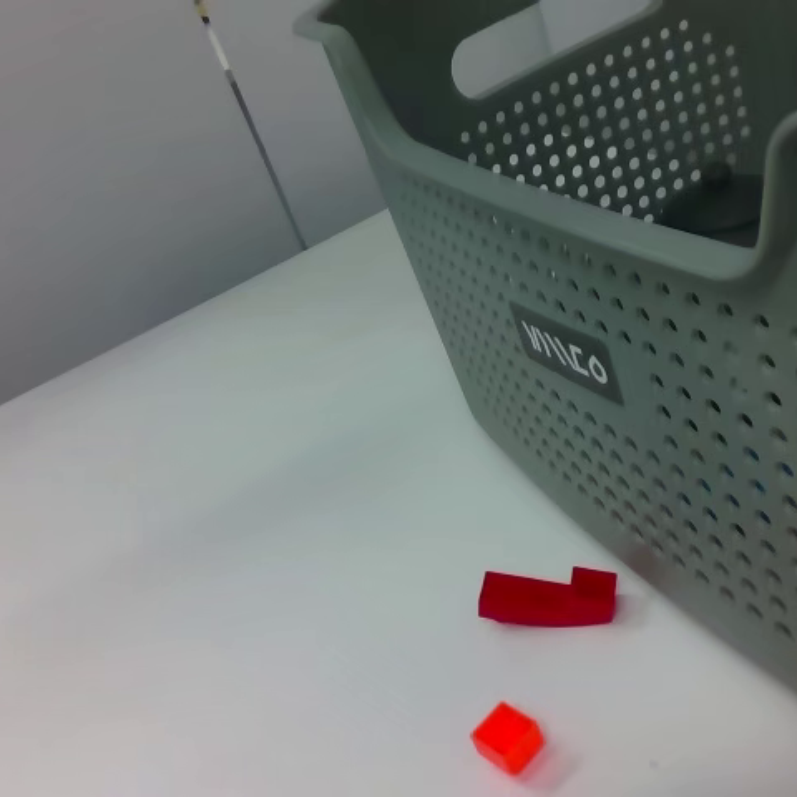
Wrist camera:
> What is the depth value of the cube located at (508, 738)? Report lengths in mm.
Approximately 310 millimetres.
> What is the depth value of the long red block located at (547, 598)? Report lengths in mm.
Approximately 355 millimetres.
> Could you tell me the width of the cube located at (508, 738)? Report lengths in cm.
1.9 centimetres wide.
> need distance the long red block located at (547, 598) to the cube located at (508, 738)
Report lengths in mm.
Roughly 59 millimetres in a straight line.
